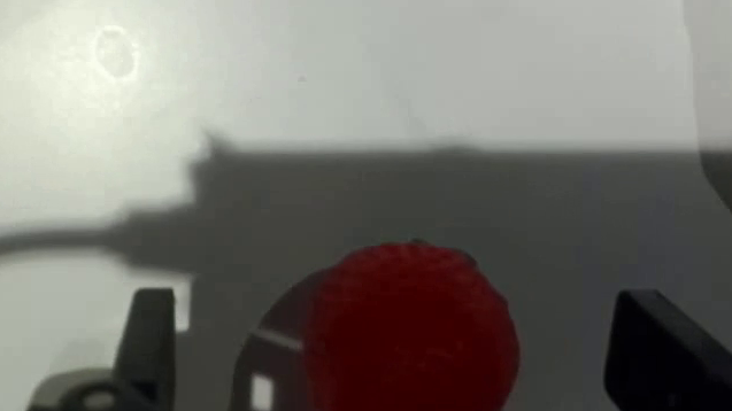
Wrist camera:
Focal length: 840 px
> How far off is the spot at pixel (x=397, y=214) from whoever took this picture in mm? Tell me briefly.
201 millimetres.
> depth from camera for the spot at pixel (x=634, y=201)
Give it in mm. Tell me briefly.
About 208 millimetres.
> What depth would a depth sensor at the camera report for the spot at pixel (x=525, y=145) in mm? Tell me briefly.
Roughly 204 millimetres from the viewpoint.
> Check whether the spot at pixel (x=261, y=118) lies at a greater depth than the spot at pixel (x=439, y=338). Write 1 for yes and 0 for no.
1
> Give an estimate of the distance between the spot at pixel (x=397, y=214) and the spot at pixel (x=217, y=405). Give it in mm. Tell me briefly.
Close to 63 millimetres.
> From where this photo was taken, how far away is the spot at pixel (x=217, y=405) in mm? Answer in a sentence.
I'd estimate 200 millimetres.
> Tell me if the spot at pixel (x=383, y=149) is nearer to the camera than 300 millimetres. Write 1 for yes and 0 for no.
1
> Can you measure the spot at pixel (x=634, y=201) to the spot at pixel (x=383, y=149) in mm? Tell me briefly.
60 millimetres
